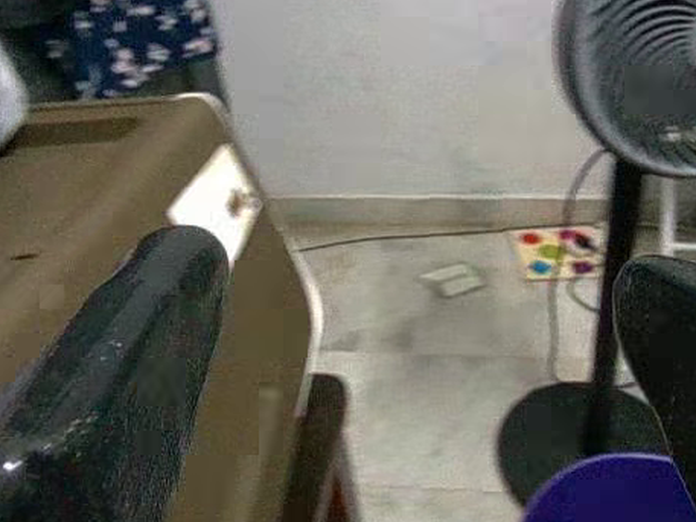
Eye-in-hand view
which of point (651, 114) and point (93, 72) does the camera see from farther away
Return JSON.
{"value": "point (93, 72)"}
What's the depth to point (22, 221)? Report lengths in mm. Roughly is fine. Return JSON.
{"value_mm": 324}
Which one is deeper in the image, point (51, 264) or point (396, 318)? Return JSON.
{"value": "point (396, 318)"}
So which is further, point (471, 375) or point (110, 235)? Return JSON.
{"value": "point (471, 375)"}
